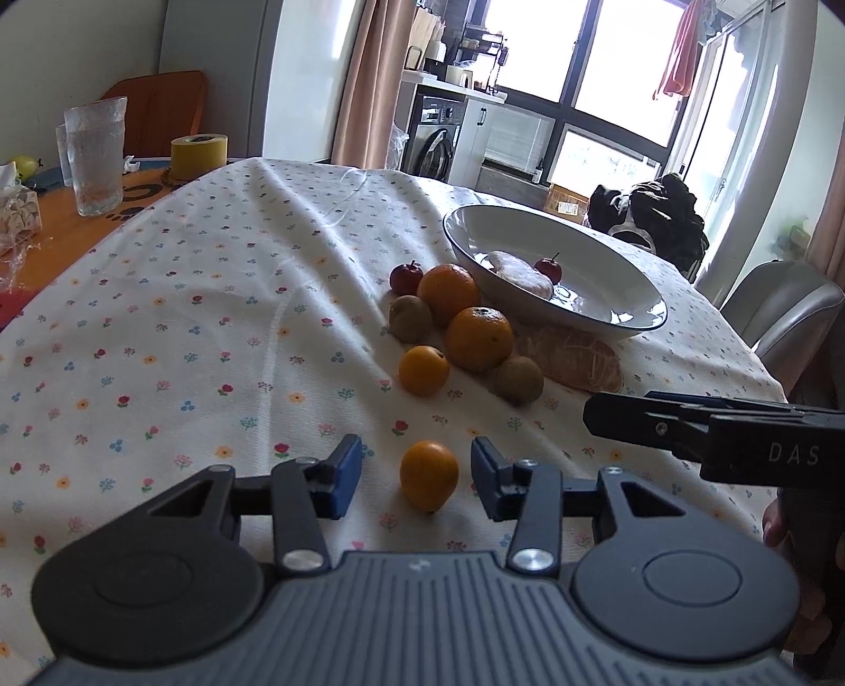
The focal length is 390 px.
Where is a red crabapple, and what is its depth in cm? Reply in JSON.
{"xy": [405, 277], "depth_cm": 26.7}
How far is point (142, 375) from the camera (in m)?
0.168
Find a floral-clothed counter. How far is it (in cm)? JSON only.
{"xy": [185, 317], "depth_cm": 20.7}
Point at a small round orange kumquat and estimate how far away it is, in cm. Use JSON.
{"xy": [429, 476], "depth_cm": 14.2}
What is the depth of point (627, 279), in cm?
34.0
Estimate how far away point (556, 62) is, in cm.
207.5
